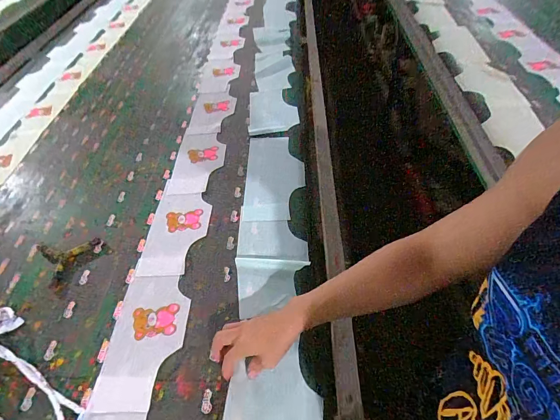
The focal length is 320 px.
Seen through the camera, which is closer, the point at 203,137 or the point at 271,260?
the point at 271,260

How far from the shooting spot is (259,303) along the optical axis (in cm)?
60.6

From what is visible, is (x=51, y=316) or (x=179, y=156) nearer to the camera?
(x=51, y=316)

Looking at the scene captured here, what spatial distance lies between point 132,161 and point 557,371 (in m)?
0.92

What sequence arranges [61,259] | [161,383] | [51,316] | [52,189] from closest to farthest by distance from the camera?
[161,383] → [51,316] → [61,259] → [52,189]

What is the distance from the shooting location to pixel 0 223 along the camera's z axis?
769 mm

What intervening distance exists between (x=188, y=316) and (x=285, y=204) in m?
0.32

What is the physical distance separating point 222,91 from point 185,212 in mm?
529

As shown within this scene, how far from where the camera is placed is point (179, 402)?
51.4 cm

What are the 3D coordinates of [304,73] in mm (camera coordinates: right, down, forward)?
(82, -465, 1085)

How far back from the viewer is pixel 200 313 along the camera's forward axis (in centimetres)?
60.6

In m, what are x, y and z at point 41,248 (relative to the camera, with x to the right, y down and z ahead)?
(-0.535, 0.087, 0.716)

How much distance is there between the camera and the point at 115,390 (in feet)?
1.73

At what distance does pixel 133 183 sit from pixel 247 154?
0.31 metres

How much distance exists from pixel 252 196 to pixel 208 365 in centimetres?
38.7

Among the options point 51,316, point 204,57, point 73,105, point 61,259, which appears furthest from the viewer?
point 204,57

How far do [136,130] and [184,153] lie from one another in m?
0.20

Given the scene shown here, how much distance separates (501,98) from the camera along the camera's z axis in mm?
959

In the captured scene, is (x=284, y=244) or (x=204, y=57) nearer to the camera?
(x=284, y=244)

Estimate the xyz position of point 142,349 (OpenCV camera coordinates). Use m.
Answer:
(-0.244, 0.247, 0.567)

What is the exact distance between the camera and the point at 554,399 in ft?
0.85

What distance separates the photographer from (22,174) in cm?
87.2

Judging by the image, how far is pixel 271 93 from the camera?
103.2cm
